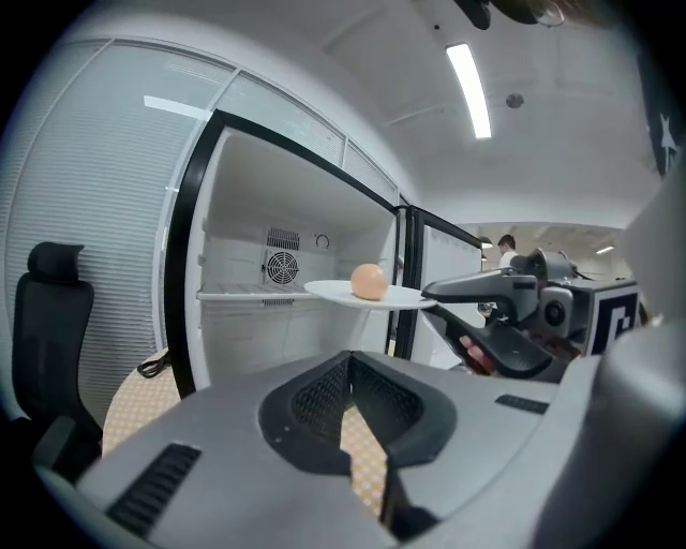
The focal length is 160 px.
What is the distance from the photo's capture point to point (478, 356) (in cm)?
9.4

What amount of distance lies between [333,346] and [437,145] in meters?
3.601

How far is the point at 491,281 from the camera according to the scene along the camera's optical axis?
0.118 meters

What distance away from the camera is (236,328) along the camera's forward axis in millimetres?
324

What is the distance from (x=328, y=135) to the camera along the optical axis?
116.7cm

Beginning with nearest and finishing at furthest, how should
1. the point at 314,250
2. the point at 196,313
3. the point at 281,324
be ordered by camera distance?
the point at 196,313, the point at 281,324, the point at 314,250

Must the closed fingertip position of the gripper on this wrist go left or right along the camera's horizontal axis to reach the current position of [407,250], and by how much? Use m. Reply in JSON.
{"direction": "right", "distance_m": 0.140}

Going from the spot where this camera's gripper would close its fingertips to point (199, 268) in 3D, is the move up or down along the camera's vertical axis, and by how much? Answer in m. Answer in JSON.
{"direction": "up", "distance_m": 0.060}

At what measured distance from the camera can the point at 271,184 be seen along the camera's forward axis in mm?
243

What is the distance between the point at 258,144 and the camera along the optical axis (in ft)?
0.515

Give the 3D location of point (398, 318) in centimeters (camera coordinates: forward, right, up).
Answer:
(37.4, 12.8, -10.8)

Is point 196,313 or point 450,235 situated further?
point 450,235

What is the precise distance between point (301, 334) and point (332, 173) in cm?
41.3

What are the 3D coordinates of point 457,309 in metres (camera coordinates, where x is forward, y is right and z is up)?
(0.452, 0.358, -0.112)

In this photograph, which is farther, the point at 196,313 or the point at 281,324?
the point at 281,324

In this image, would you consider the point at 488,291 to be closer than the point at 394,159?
Yes

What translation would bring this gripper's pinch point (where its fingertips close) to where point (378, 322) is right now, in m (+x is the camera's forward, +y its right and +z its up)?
(0.281, 0.077, -0.066)

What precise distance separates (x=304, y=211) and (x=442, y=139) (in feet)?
11.025

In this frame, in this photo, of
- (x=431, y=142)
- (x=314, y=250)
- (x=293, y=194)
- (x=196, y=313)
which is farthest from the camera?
(x=431, y=142)

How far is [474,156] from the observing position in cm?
218.1

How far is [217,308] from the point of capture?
0.295 meters

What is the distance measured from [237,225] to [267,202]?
91 millimetres

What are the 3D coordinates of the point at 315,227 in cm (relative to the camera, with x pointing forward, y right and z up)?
(45.6, -8.5, 13.6)

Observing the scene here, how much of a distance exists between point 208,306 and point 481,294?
1.460 ft

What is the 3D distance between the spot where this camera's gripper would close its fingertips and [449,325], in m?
0.088

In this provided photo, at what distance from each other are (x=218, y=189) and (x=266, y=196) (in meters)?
0.090

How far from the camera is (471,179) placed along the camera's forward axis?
229.9 centimetres
